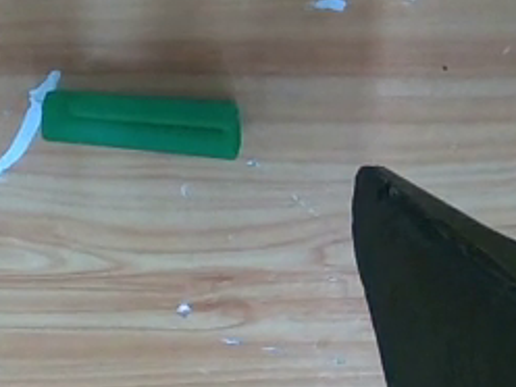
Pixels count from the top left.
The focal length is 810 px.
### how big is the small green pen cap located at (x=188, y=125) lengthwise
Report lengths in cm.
Around 4.1cm

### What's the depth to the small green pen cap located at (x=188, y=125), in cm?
Around 16.7cm

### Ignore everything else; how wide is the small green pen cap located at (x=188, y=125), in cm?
Around 1.1cm

